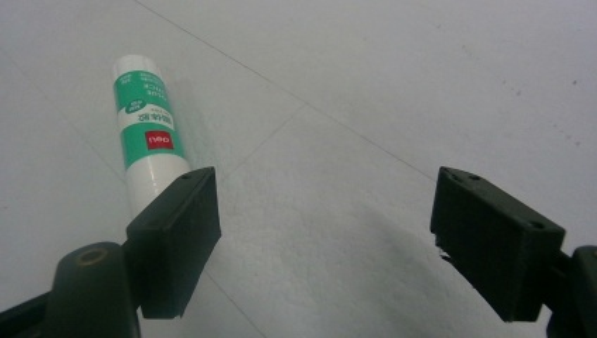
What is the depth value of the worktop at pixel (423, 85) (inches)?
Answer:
6.5 in
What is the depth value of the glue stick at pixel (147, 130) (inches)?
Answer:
5.2 in
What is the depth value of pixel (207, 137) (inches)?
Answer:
6.3 in
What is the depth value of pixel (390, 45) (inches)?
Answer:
7.2 in
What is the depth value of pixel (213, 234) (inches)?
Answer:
3.6 in
